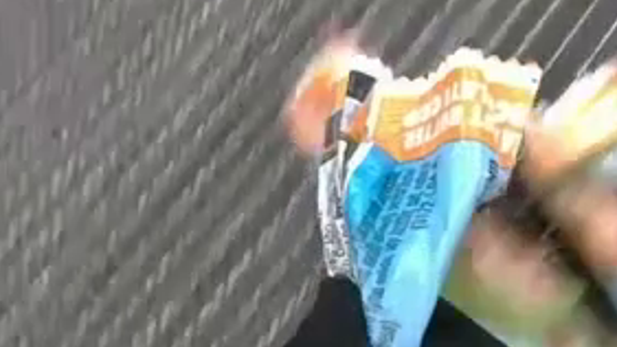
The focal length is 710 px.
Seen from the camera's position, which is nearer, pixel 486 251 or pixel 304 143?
pixel 486 251

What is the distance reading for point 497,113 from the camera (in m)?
0.10

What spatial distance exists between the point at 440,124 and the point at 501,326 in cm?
4.7

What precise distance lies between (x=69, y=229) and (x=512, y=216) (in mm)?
100

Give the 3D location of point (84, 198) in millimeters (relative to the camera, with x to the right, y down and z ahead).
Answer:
(-53, 6, 168)

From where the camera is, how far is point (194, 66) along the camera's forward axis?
6.99 inches

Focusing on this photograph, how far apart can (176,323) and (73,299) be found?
0.03 meters

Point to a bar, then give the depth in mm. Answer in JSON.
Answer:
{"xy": [411, 192], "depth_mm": 101}

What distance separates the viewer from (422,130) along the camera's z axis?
0.10 metres

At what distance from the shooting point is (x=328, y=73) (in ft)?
0.57

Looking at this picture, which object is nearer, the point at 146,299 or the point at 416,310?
the point at 416,310

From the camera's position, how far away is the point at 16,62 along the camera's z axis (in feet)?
0.60

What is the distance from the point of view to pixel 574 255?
0.13 metres

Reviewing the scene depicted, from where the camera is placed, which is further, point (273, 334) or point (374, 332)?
point (273, 334)

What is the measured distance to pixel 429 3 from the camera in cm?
17.7

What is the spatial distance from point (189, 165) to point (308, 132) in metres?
0.03

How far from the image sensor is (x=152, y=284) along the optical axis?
15.9cm

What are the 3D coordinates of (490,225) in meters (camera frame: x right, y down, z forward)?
(0.035, 0.010, 0.137)
